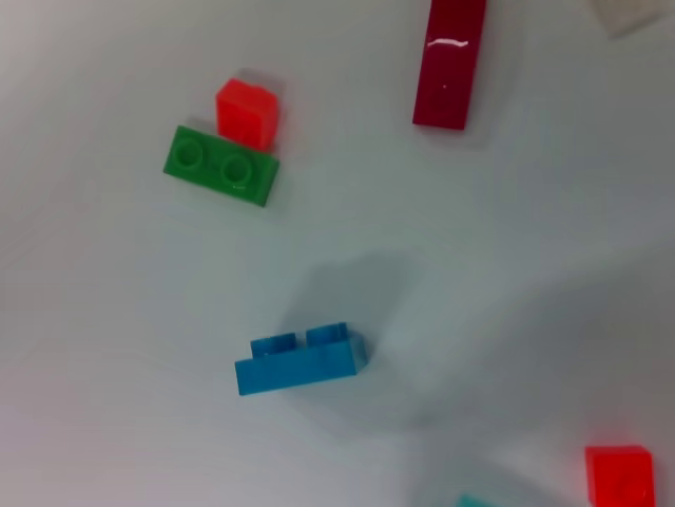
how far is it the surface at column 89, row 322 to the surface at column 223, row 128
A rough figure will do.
0.08 m
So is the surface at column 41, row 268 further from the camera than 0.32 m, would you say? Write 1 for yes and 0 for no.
0
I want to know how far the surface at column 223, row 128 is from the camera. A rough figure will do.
0.19 m
